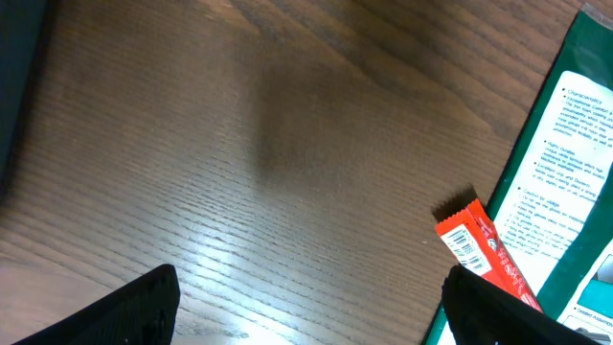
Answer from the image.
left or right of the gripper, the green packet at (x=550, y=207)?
Right.

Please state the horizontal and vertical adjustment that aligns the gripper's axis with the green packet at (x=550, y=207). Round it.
15 centimetres to the right, then 3 centimetres down.

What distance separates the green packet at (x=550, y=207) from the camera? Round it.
Roughly 19 centimetres.

